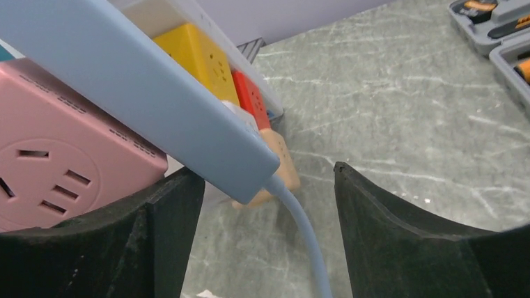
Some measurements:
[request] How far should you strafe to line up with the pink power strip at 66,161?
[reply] 72 mm left
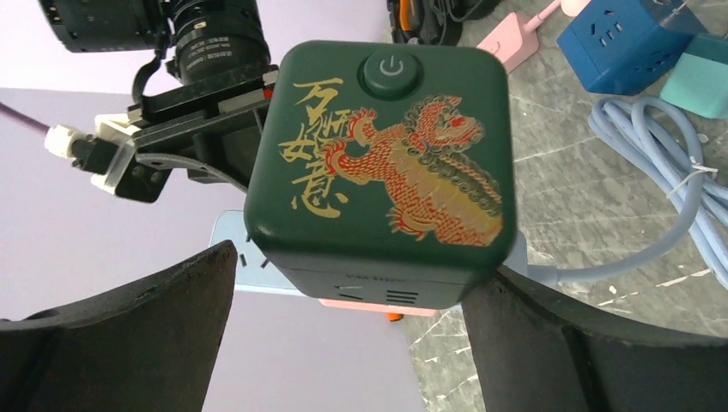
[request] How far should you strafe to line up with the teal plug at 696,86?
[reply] 228 mm right
